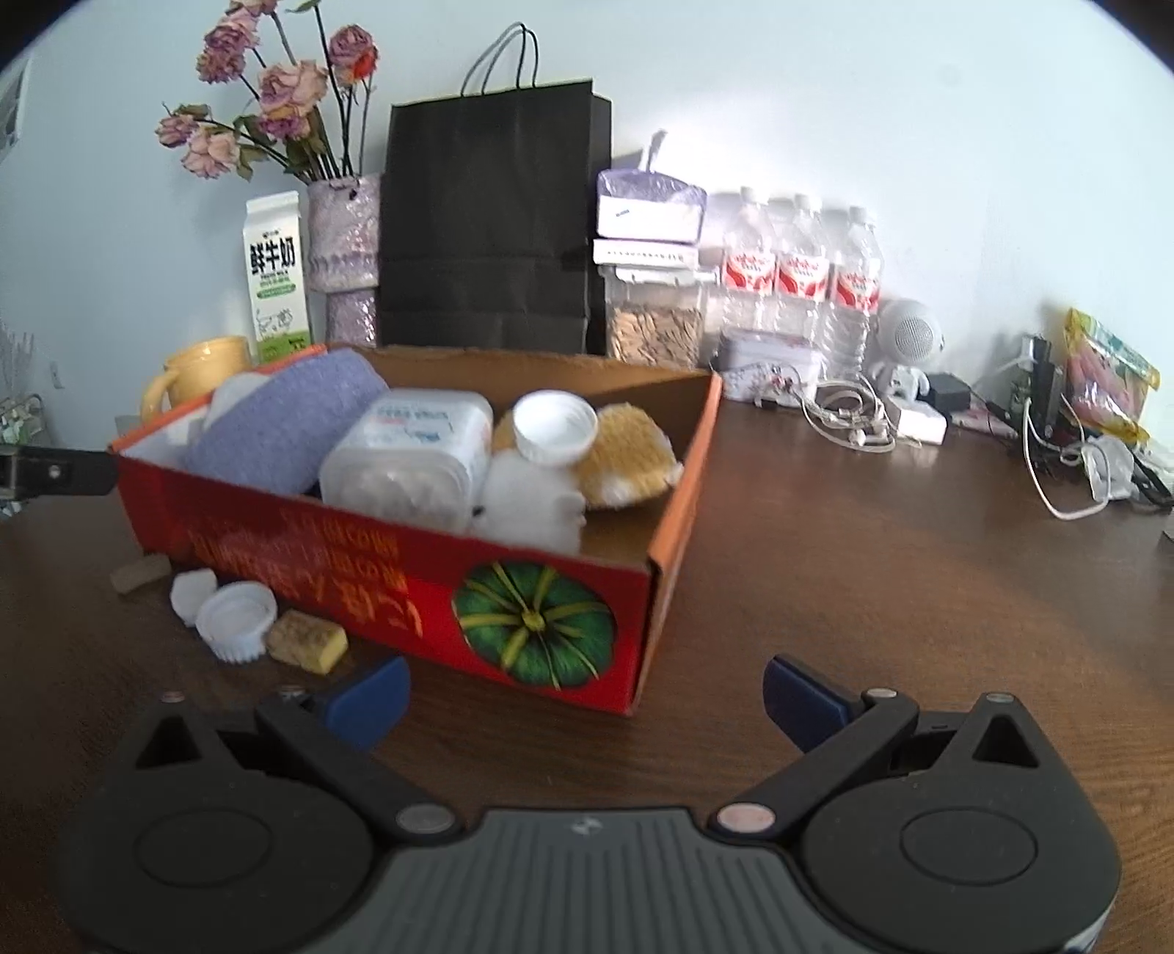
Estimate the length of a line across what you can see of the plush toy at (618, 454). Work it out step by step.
Real span: about 5.3 cm
Edges: (598, 413), (642, 501)
Span in the image = sqrt((642 - 598)^2 + (501 - 413)^2) = 98 px
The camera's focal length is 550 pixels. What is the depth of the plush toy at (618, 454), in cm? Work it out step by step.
Depth = focal length * real span / span in the image = 550 * 5.3 / 98 = 29.7 cm
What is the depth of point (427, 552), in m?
0.178
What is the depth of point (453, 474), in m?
0.210
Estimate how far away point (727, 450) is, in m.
0.417
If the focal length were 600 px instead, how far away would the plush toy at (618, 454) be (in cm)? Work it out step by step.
Depth = focal length * real span / span in the image = 600 * 5.3 / 98 = 32.4 cm
